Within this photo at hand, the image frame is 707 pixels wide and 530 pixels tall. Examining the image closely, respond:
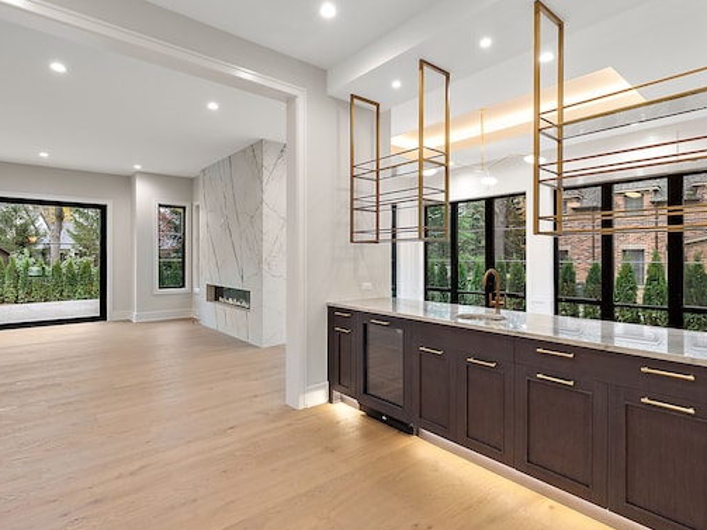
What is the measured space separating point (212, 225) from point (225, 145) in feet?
5.52

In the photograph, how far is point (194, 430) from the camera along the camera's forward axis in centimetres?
314

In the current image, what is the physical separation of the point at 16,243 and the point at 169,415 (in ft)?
20.1

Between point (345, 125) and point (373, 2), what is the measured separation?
1.23 metres

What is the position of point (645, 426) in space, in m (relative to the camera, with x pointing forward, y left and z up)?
(1.89, -1.27, -0.70)

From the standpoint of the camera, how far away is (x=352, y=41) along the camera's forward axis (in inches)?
126

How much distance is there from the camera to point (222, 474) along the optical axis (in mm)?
2543

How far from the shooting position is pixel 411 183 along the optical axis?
8021mm

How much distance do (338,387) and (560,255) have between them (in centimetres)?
411

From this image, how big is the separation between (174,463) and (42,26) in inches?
108

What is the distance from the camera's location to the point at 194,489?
237 cm

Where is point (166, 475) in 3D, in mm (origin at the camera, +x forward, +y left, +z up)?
(2513, 1103, -1237)

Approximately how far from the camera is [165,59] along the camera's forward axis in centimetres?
284

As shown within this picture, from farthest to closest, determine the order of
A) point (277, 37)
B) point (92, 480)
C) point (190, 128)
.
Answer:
point (190, 128), point (277, 37), point (92, 480)

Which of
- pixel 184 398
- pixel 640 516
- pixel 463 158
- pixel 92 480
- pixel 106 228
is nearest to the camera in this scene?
pixel 640 516

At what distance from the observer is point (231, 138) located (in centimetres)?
585

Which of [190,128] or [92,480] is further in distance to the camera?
[190,128]

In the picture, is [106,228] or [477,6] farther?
[106,228]

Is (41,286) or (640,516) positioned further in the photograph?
(41,286)

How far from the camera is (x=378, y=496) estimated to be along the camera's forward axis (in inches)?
91.9

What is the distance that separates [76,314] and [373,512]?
25.7 feet

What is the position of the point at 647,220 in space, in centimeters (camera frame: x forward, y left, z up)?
(520, -356, 55)

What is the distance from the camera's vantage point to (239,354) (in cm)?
551
